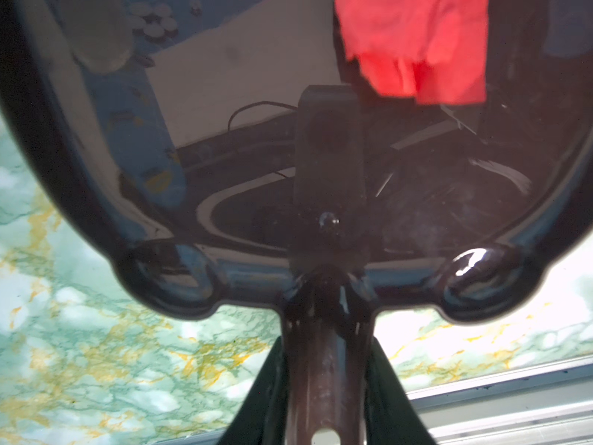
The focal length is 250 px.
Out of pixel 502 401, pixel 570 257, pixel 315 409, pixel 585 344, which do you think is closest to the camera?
pixel 315 409

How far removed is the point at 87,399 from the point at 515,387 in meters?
0.28

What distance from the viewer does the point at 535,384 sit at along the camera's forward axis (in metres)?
0.16

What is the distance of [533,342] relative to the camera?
0.12 meters

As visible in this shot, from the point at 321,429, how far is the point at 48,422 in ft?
0.74

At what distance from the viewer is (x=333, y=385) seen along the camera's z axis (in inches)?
2.76

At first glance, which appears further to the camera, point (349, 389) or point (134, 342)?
point (134, 342)

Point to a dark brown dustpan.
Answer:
(223, 154)

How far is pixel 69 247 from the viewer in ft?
0.41

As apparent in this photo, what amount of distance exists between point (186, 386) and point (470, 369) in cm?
16.9

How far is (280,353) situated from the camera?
78 millimetres

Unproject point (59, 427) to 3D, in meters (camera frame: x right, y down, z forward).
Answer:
(-0.155, 0.126, 0.196)

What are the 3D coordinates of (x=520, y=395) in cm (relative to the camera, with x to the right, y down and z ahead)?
(15.5, 11.2, 16.2)

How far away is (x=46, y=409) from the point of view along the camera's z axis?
18.6cm

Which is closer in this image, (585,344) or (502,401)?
(585,344)

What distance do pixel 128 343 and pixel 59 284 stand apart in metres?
0.04

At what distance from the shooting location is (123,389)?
17.2 centimetres

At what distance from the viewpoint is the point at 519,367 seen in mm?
135

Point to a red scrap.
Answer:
[416,50]
